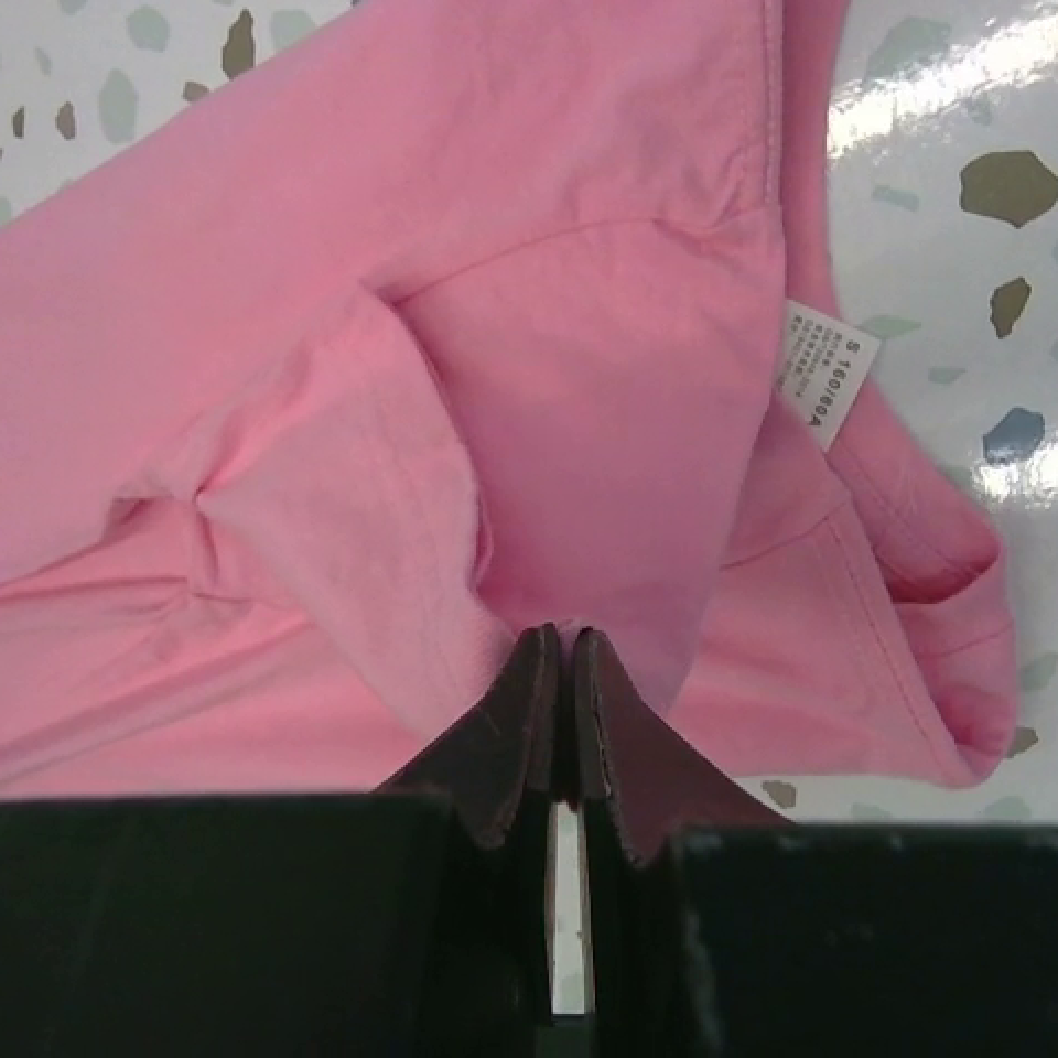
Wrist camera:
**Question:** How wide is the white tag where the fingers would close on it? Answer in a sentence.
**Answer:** A grasp on the white tag requires a jaw opening of about 0.020 m.

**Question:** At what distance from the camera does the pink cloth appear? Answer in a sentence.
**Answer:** From the viewpoint of this photo, the pink cloth is 0.236 m away.

